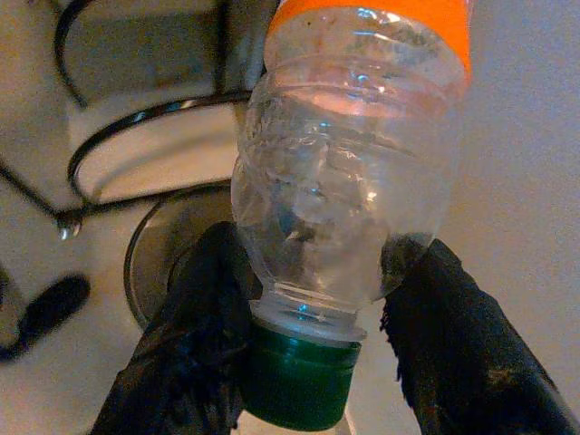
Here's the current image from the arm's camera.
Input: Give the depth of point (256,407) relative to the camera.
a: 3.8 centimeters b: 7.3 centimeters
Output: b: 7.3 centimeters
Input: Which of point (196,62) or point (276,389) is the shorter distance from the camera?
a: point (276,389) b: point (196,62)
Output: a: point (276,389)
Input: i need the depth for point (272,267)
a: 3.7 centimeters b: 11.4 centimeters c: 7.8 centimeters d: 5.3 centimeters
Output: c: 7.8 centimeters
